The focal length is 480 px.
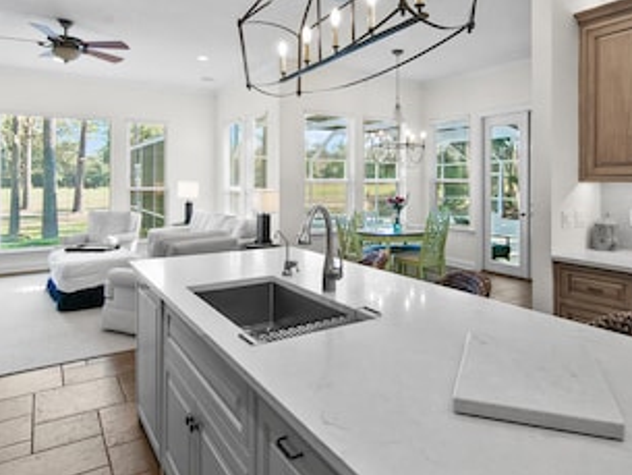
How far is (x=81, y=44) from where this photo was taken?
463cm

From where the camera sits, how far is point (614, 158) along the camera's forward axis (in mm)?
2567

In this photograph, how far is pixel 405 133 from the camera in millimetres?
7104

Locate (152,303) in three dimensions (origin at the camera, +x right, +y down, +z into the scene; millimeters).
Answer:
(-732, 288, 2351)

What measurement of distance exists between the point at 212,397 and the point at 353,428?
0.77m

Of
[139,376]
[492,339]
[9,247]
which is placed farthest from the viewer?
[9,247]

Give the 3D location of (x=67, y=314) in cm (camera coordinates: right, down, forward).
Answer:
(-239, 71, 511)

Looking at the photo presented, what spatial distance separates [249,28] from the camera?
188 inches

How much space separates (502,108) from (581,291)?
423 centimetres

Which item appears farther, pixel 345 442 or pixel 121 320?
pixel 121 320

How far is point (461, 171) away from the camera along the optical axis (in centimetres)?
696

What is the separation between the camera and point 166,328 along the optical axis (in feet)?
6.99

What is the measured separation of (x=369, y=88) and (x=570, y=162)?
14.5ft

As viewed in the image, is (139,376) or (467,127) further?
(467,127)

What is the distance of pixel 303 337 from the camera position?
4.72 feet

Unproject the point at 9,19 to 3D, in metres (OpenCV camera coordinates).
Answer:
(-2.92, -2.13, 4.77)

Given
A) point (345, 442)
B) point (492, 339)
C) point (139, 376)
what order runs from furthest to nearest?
1. point (139, 376)
2. point (492, 339)
3. point (345, 442)

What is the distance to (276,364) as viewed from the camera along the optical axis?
4.11 ft

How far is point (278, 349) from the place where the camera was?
135 centimetres

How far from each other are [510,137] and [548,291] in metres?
4.03

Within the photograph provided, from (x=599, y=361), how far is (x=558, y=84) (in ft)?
6.55

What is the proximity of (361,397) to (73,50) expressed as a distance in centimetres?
477

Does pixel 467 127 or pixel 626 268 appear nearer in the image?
pixel 626 268
